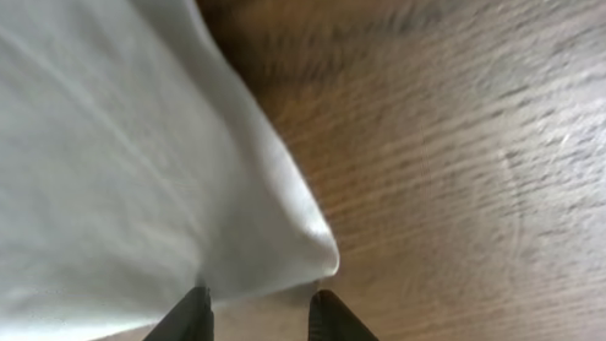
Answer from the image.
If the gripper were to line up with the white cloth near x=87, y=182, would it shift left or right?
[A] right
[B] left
[B] left
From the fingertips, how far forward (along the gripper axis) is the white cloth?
0.8 centimetres
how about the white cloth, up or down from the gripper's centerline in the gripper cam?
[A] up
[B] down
[A] up
